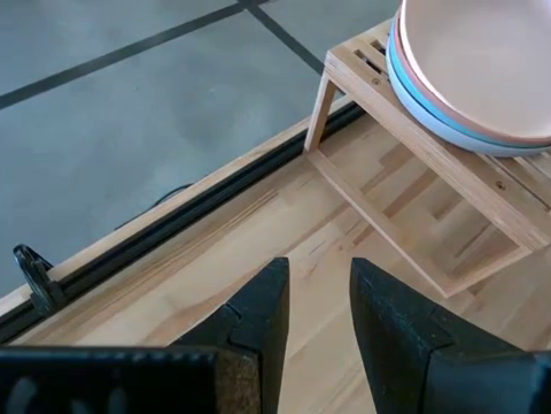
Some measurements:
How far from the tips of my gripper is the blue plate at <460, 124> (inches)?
9.2 inches
